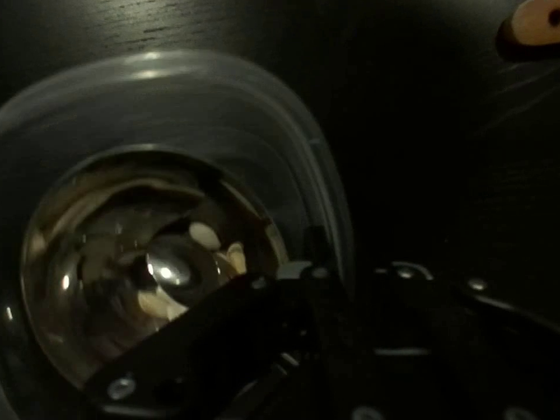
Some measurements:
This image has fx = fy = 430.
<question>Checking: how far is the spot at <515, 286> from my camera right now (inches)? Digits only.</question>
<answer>9.3</answer>
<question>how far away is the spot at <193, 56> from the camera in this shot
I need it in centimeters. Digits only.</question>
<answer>24.3</answer>
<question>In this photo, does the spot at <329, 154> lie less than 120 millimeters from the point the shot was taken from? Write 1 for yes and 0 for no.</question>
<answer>0</answer>
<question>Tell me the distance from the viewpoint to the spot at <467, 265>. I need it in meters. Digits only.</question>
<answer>0.238</answer>
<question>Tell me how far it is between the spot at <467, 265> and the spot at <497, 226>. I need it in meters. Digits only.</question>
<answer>0.026</answer>
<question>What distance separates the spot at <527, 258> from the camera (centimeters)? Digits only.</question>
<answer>23.5</answer>
